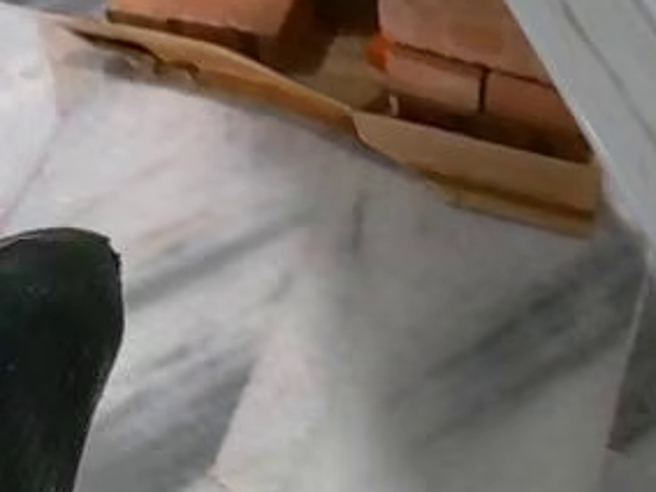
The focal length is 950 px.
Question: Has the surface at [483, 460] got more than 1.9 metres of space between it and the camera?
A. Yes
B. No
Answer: B.

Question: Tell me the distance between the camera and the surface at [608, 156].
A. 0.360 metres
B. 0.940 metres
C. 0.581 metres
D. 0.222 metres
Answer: C.

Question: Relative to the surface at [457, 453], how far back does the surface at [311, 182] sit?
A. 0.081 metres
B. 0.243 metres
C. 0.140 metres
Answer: C.

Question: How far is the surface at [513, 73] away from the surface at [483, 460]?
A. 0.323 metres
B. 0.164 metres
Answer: A.

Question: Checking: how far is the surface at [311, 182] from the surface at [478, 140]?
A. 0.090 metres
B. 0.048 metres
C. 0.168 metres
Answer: C.

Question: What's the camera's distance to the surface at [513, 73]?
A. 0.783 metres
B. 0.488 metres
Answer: A.

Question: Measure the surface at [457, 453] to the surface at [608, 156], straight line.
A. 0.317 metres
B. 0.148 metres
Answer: A.

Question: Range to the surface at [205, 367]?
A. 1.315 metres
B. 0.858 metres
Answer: B.

